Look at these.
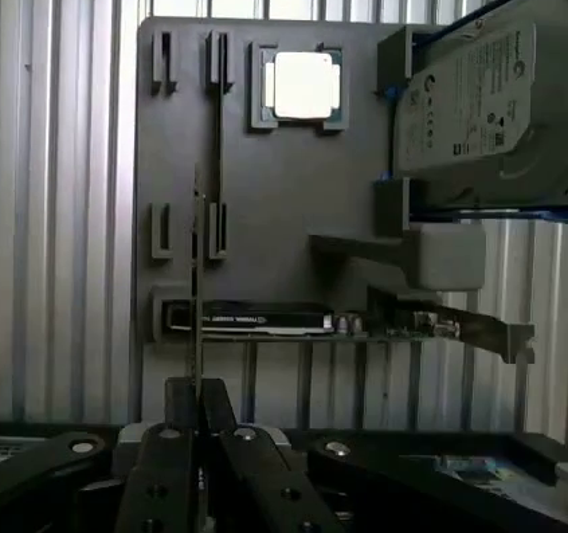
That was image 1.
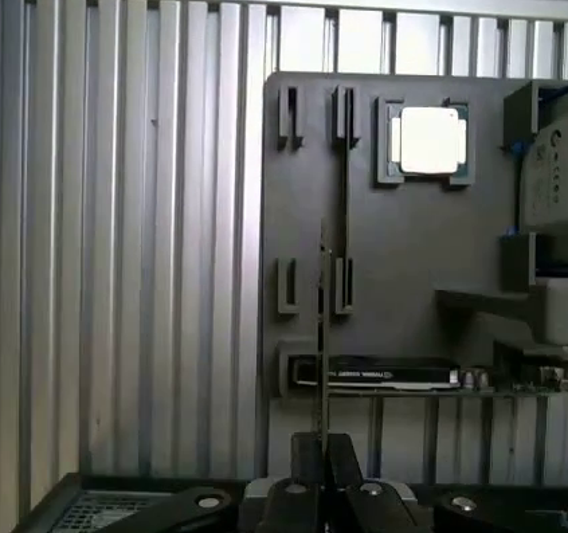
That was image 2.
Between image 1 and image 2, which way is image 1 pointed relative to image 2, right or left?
Right.
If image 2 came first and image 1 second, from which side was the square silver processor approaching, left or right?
Right.
